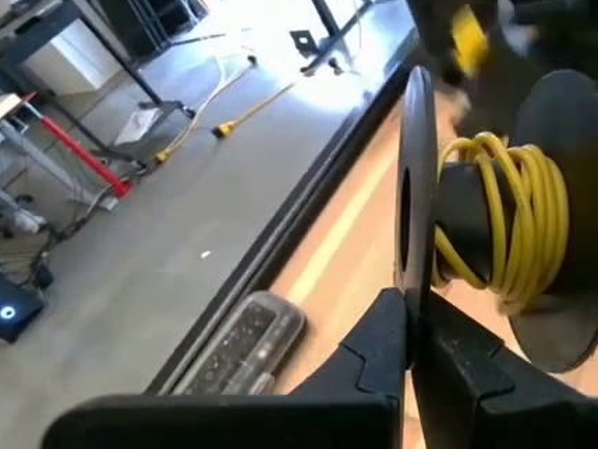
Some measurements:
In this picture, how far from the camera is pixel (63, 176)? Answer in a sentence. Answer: Relative to the camera, pixel (63, 176) sits at a depth of 326.2cm.
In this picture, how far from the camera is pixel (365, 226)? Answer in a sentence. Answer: Relative to the camera, pixel (365, 226) sits at a depth of 49.1cm.
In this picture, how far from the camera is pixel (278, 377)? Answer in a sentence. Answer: Relative to the camera, pixel (278, 377) sits at a depth of 41.6cm.
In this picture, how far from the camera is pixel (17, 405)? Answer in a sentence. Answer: Relative to the camera, pixel (17, 405) sits at a depth of 208.6cm.
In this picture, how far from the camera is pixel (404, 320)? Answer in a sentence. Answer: Relative to the camera, pixel (404, 320) sits at a depth of 8.3cm.
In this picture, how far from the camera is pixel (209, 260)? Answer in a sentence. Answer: Relative to the camera, pixel (209, 260) sits at a depth of 209.4cm.
